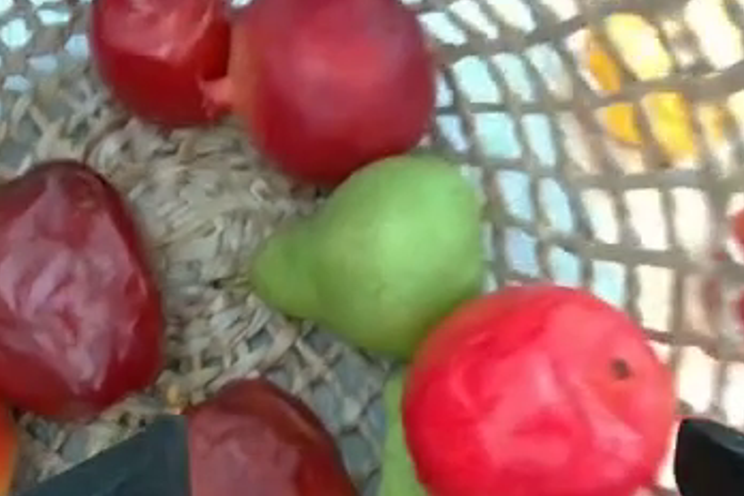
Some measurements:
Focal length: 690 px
**Going sideways, which direction moves the gripper toward the green fruit near (x=368, y=268): right or left?
a. left
b. right**
a

**Along the gripper's pointing axis, does a displacement of 210 millimeters leave the fingertips short of the plane level with the glossy red pepper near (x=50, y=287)?
a. Yes
b. No**
b

**In the picture, would the green fruit near (x=368, y=268) be moved right or left to get to the glossy red pepper?
a. right
b. left**
b

**Does moving the gripper forward 260 millimeters result in the fingertips passing the green fruit near (x=368, y=268)?
a. Yes
b. No**
a

